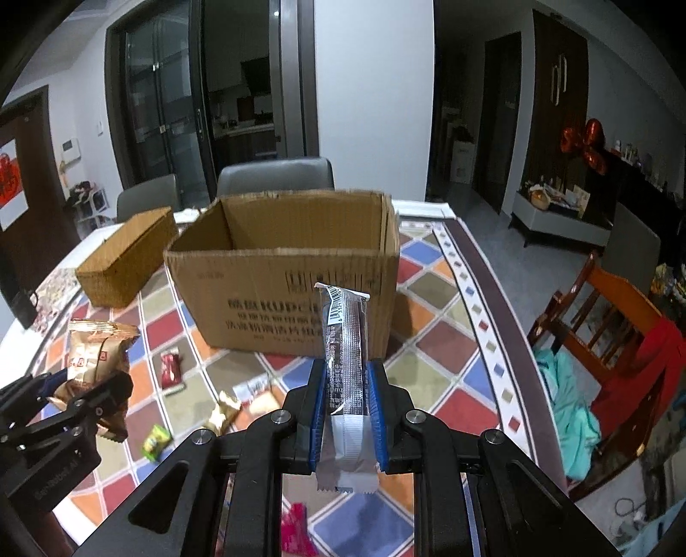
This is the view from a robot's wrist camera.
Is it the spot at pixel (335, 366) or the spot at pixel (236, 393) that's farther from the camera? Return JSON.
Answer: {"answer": "spot at pixel (236, 393)"}
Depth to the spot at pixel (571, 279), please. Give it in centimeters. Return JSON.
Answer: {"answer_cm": 157.5}
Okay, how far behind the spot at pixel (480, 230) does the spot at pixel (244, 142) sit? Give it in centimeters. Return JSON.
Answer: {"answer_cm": 75.4}
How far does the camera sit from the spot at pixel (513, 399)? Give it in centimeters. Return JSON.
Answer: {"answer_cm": 24.8}
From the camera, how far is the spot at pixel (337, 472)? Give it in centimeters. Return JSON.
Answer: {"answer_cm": 8.3}
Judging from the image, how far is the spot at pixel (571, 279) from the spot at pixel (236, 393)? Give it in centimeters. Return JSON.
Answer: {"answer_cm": 236.5}
